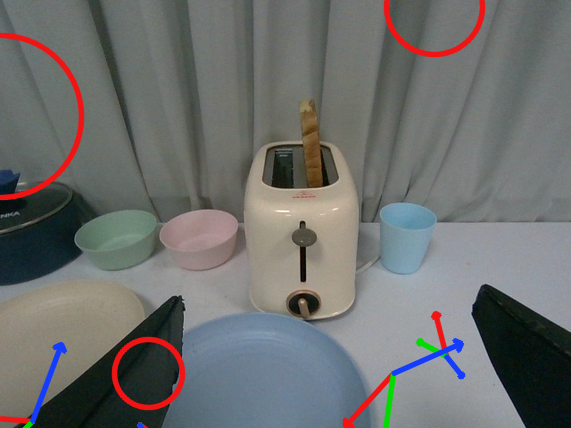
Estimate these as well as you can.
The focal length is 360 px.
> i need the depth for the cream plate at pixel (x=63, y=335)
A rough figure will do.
~42 cm.
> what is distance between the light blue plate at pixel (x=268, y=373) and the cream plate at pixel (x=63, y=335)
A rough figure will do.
~25 cm.
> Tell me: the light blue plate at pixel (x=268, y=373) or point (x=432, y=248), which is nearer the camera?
The light blue plate at pixel (x=268, y=373).
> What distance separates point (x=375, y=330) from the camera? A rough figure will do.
~42 cm.
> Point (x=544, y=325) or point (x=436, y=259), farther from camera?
Point (x=436, y=259).
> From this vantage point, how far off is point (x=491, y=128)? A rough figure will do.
~52 cm.
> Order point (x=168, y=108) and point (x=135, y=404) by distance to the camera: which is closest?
Point (x=135, y=404).
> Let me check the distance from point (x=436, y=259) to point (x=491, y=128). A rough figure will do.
~21 cm.
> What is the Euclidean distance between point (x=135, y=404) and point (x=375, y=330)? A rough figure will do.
~38 cm.
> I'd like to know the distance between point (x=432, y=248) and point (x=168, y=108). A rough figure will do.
~45 cm.
